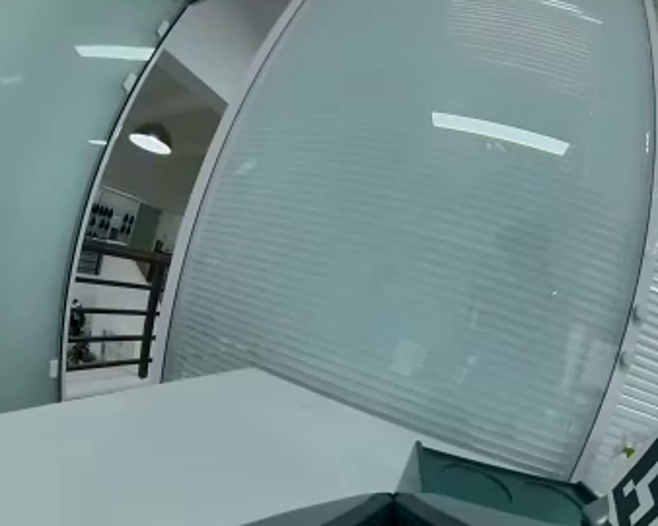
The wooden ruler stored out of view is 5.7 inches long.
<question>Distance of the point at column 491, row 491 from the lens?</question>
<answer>Judging by eye, the point at column 491, row 491 is 0.221 metres from the camera.</answer>
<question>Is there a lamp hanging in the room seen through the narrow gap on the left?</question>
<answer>Yes, there is.</answer>
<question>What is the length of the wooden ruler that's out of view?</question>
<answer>5.7 inches</answer>
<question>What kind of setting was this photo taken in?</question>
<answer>Indoors, beside glass partitions</answer>
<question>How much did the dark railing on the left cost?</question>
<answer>I can't tell what the railing cost from a photo.</answer>
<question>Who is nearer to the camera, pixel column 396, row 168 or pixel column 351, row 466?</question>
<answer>In this photo, of pixel column 396, row 168 and pixel column 351, row 466, the one closer to the camera is pixel column 351, row 466.</answer>
